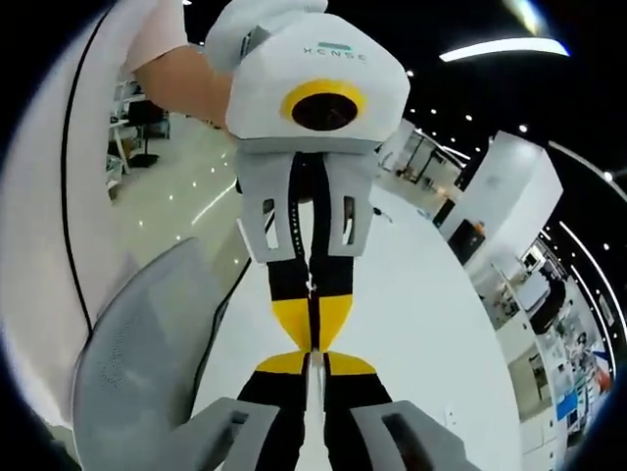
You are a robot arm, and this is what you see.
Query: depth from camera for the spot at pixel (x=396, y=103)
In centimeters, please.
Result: 5.9 centimeters
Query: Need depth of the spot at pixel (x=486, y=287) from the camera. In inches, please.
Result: 83.7 inches
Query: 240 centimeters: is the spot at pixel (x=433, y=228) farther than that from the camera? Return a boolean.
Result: false
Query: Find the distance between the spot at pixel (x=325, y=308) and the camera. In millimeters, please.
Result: 117 millimeters
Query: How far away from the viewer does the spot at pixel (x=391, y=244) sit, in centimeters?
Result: 87.5 centimeters
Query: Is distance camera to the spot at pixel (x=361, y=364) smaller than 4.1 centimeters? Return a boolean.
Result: false
